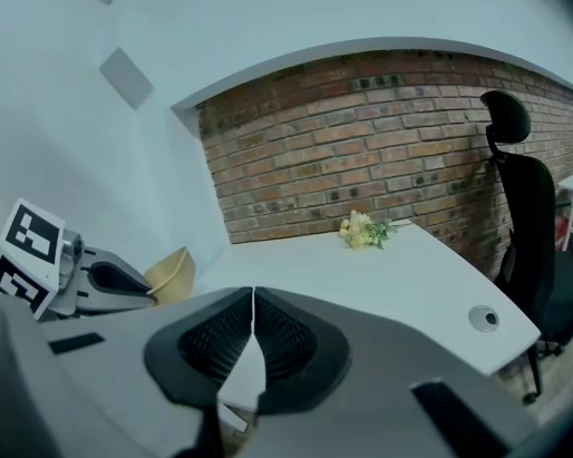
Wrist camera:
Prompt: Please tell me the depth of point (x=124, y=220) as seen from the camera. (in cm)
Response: 40.9 cm.

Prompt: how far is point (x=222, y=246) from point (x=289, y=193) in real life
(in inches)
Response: 15.3 in.

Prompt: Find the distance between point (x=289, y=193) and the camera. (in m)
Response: 0.679 m.

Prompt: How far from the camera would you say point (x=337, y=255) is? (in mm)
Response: 540 mm.

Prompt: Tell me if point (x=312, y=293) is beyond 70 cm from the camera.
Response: No.

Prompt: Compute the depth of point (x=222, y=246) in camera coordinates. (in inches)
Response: 29.2 in.

